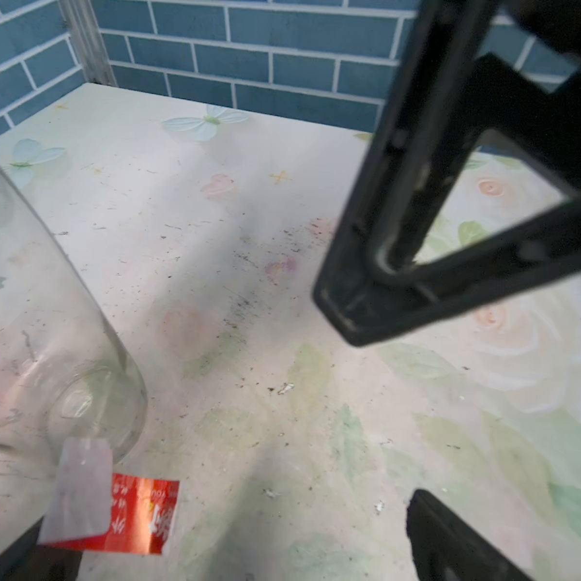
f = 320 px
### Checking: how far is the curled red label strip at <119, 513> from my camera right now? Answer in a sentence.
The curled red label strip at <119, 513> sits 3.3 inches from the camera.

### Relative to the gripper, how far over to the left or right is the curled red label strip at <119, 513>? Answer in a sentence.
Lining my fingers up with the curled red label strip at <119, 513> takes a sideways move of 1.3 inches to the left.

